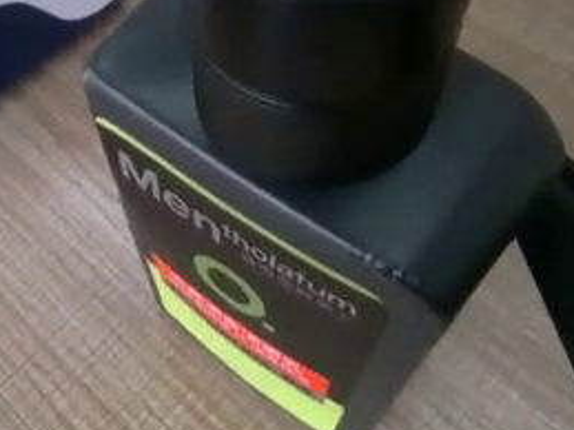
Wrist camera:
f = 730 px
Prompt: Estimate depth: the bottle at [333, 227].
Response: About 86 millimetres.

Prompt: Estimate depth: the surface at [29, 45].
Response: About 202 millimetres.

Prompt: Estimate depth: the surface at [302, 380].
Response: About 138 millimetres.

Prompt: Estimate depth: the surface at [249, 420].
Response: About 175 millimetres.

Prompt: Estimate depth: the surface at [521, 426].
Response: About 179 millimetres.

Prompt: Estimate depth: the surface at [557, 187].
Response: About 109 millimetres.

